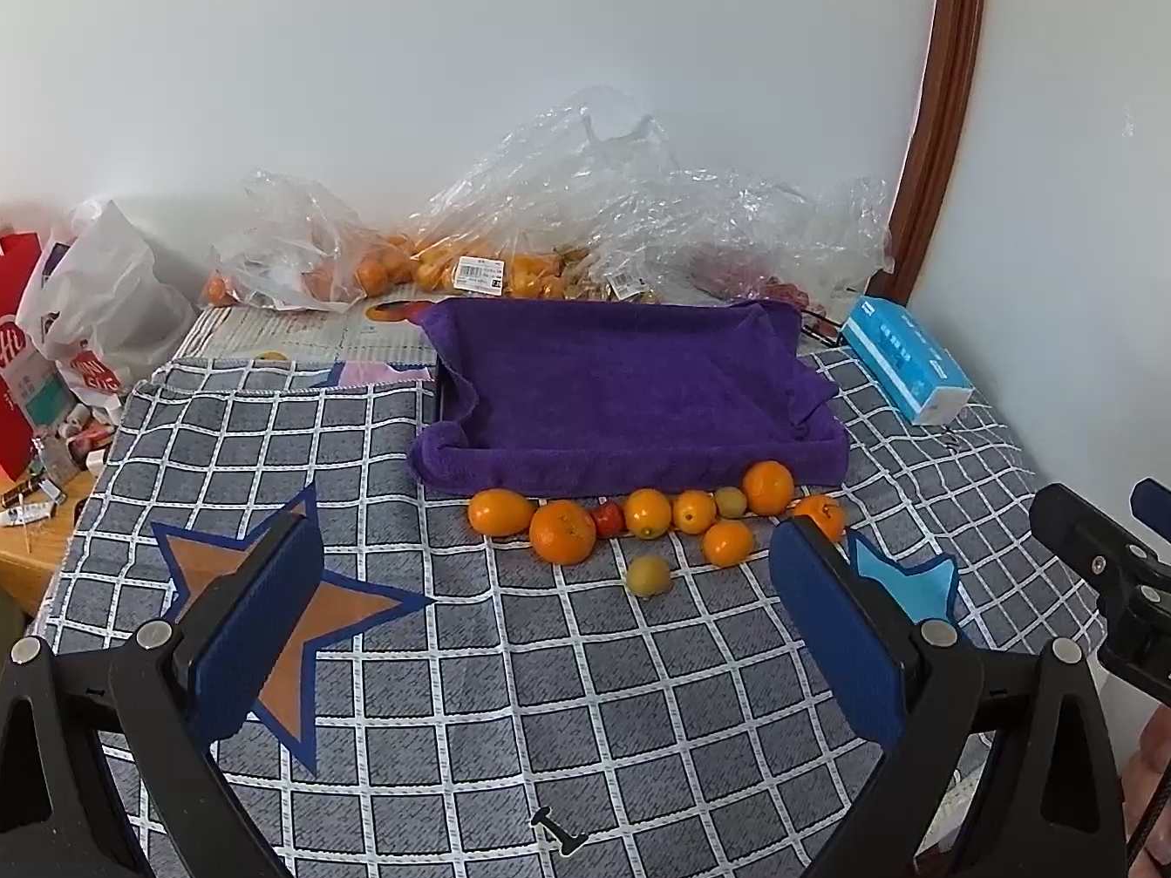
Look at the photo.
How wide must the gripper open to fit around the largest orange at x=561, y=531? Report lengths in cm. 4.1 cm
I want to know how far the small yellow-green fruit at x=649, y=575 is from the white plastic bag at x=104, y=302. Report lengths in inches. 23.9 in
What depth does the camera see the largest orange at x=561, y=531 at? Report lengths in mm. 311 mm
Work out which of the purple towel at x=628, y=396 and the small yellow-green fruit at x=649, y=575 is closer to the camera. the small yellow-green fruit
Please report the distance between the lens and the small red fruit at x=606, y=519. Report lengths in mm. 332 mm
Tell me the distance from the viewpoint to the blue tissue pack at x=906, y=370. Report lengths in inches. 18.1 in
